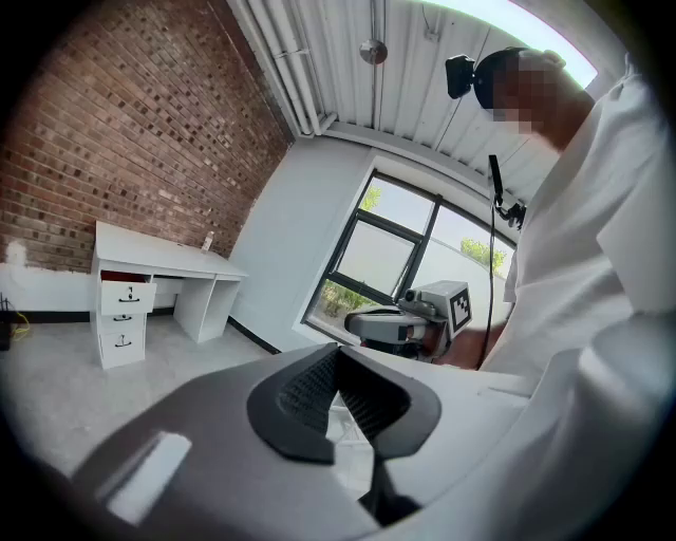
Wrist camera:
The z-distance from the camera to the point at x=271, y=306 is 1.71 m.
Looking through the camera, the point at x=400, y=235 is about 1.89 m away.
Measured from the camera, the point at x=282, y=141 is 1.69 m away.
The distance between the camera and the point at x=371, y=167 comes out to 1.78 m.
The direct distance between the point at x=271, y=306 and the point at x=371, y=167 works out to 2.07 m.
